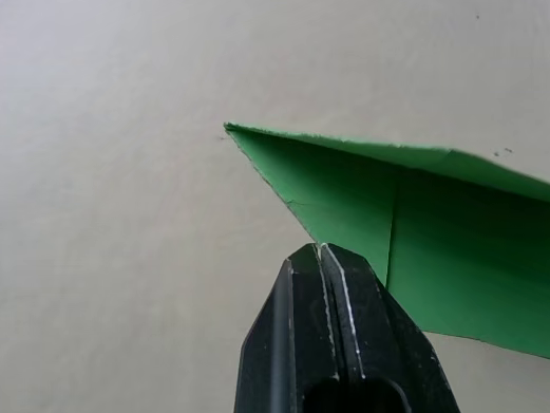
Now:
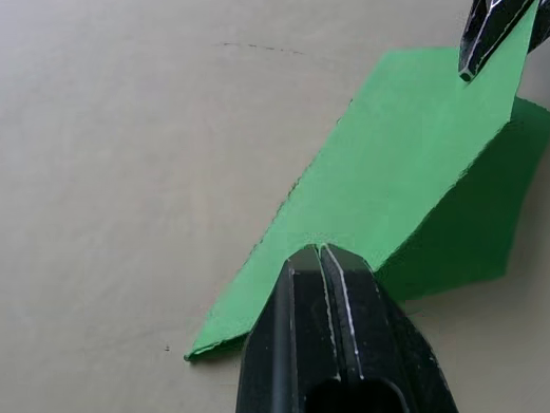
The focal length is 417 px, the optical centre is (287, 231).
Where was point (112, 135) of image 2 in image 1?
[102, 238]
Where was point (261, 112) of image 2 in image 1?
[250, 211]
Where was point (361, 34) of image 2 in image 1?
[355, 122]
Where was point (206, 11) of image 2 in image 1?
[202, 101]
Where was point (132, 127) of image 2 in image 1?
[122, 229]
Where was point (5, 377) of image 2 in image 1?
out of view
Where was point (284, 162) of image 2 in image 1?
[270, 266]
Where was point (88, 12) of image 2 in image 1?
[89, 105]
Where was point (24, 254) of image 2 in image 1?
[8, 370]
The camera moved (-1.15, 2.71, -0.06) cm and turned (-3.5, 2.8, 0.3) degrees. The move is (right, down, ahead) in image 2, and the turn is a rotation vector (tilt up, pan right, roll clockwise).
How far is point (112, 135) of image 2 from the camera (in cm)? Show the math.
Match in image 1: (102, 238)
Lens distortion: small
Without the rotation = (102, 238) rotated by (3.5, -2.8, -0.3) degrees = (77, 213)
Parallax in y = 213 − 135 = 78 px
Pixels from centre = 213 − 231 = -18 px
Depth = (focal length × move down − pixels from centre × move ahead) / parallax = (417 × 2.71 − (-18) × (-0.06)) / 78 = (1130.07 − 1.08) / 78 = 1128.99 / 78 = 14.5 cm
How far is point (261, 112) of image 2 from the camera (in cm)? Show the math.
Match in image 1: (250, 211)
Lens distortion: small
Without the rotation = (250, 211) rotated by (3.5, -2.8, -0.3) degrees = (229, 185)
Parallax in y = 185 − 112 = 73 px
Pixels from centre = 185 − 231 = -46 px
Depth = (focal length × move down − pixels from centre × move ahead) / parallax = (417 × 2.71 − (-46) × (-0.06)) / 73 = (1130.07 − 2.76) / 73 = 1127.31 / 73 = 15.4 cm
